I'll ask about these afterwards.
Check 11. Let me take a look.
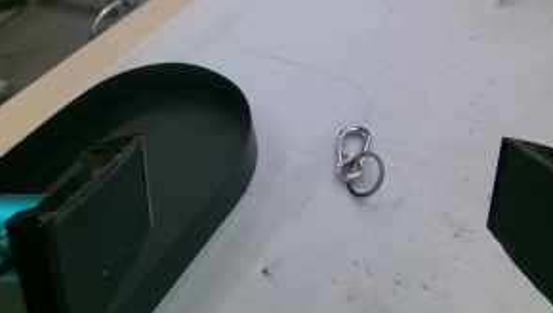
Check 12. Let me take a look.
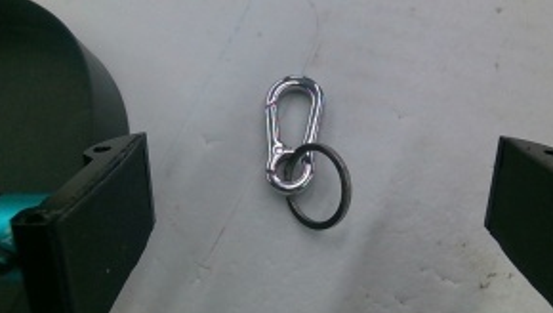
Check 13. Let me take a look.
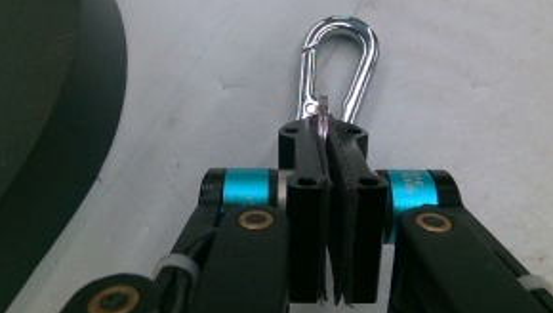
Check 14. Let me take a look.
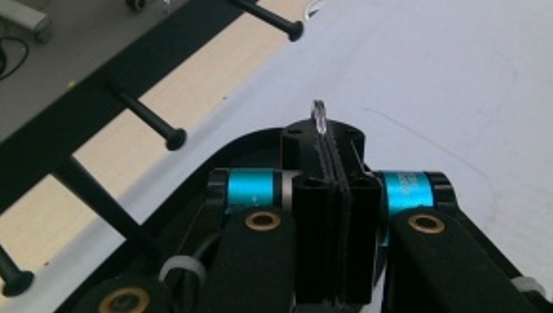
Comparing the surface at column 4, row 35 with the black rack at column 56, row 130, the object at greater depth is the surface at column 4, row 35.
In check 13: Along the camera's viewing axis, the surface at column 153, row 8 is 14 centimeters out.
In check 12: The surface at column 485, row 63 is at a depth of 16 centimeters.
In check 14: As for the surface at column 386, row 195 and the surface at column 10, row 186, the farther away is the surface at column 10, row 186.
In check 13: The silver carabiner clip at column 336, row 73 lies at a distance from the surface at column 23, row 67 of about 10 centimeters.
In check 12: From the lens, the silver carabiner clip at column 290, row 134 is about 16 centimeters away.
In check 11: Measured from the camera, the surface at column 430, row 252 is 24 centimeters away.
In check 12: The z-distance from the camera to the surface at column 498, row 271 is 14 centimeters.
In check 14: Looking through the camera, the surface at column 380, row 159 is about 35 centimeters away.
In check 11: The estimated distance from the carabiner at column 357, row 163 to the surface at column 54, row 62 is 162 centimeters.
